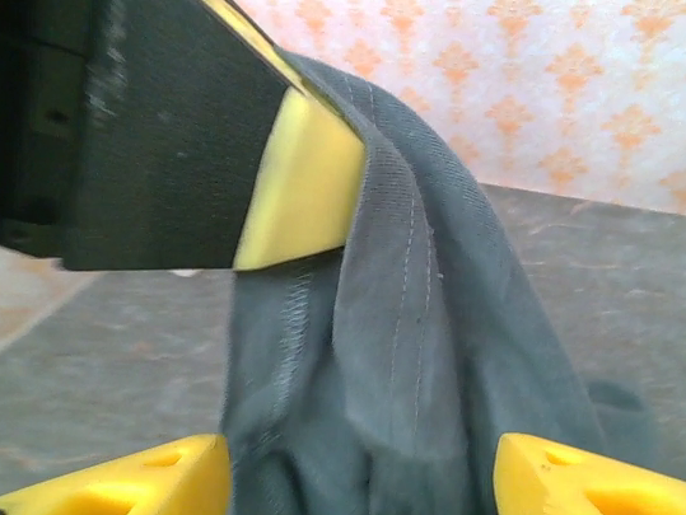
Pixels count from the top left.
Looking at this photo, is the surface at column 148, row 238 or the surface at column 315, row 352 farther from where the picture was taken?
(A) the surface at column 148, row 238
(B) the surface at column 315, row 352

B

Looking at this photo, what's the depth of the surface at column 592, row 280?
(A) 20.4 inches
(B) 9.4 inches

A

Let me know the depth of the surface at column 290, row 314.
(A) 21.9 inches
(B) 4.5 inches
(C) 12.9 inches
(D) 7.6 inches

B

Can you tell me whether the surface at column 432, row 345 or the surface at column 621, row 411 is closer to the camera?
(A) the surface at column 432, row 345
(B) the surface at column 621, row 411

A

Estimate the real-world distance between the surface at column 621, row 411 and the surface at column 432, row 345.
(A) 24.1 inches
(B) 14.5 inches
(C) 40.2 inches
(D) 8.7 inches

B

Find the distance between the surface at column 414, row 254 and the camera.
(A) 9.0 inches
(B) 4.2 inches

B

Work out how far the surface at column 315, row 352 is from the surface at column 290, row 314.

0.4 inches

